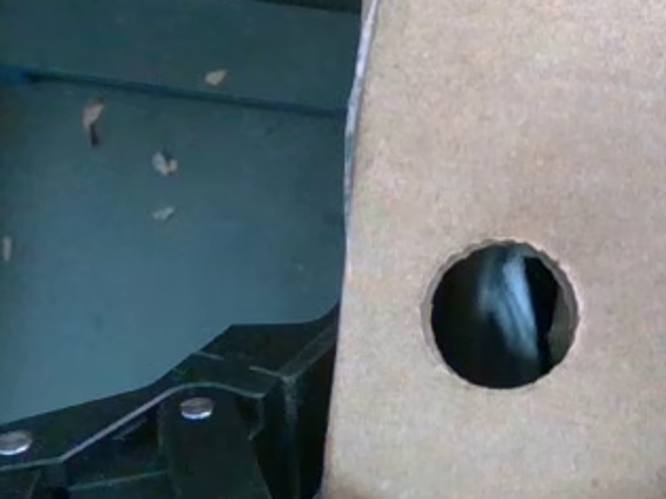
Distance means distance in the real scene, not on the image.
Prompt: Between the point at (x=453, y=64) and the point at (x=201, y=216), how far is it?
Response: approx 0.265 metres

Prompt: Between the point at (x=502, y=5) and the point at (x=326, y=104), how far is it?
Response: approx 0.247 metres

Prompt: Between the point at (x=130, y=377) and the point at (x=229, y=163), how far is it?
Response: approx 0.093 metres

Prompt: what depth is the point at (x=307, y=106) at
Response: It's 0.365 metres away.

Prompt: Camera distance of the point at (x=201, y=216)?
Response: The depth is 0.374 metres.

